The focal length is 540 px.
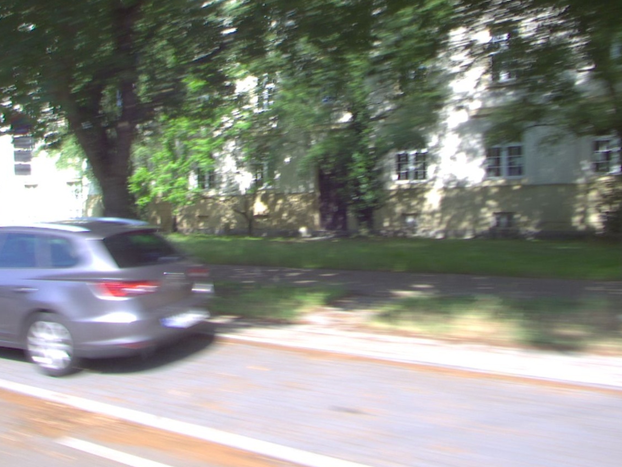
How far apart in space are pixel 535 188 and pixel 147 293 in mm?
22065

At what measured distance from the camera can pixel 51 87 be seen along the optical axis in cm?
594

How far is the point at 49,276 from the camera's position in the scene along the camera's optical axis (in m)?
4.94

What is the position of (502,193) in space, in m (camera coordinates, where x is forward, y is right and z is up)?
(24.55, 8.14, 1.68)

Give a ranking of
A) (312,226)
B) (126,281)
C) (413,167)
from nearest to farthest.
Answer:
1. (126,281)
2. (413,167)
3. (312,226)

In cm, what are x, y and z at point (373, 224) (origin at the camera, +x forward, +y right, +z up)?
(2410, 265, 36)

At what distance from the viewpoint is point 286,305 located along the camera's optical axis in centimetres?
780

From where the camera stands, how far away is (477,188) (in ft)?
81.9

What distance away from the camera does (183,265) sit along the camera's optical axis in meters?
5.46

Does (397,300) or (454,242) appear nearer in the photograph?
(397,300)

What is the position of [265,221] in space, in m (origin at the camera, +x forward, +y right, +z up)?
(29.64, -2.56, 0.67)

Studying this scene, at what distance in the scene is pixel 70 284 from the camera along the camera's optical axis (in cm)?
489

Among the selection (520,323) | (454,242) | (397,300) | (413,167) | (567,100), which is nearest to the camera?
(520,323)

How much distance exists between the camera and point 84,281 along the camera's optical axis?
4773 millimetres

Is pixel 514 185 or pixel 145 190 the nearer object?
pixel 514 185

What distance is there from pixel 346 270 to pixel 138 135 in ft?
17.4

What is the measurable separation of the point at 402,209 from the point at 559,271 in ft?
50.0

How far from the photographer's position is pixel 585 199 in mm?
23318

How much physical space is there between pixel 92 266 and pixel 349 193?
1899 cm

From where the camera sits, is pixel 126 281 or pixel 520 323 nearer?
pixel 126 281

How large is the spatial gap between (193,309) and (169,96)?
14.2ft

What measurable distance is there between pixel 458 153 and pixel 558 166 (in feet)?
12.9

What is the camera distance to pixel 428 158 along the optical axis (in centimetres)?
2589
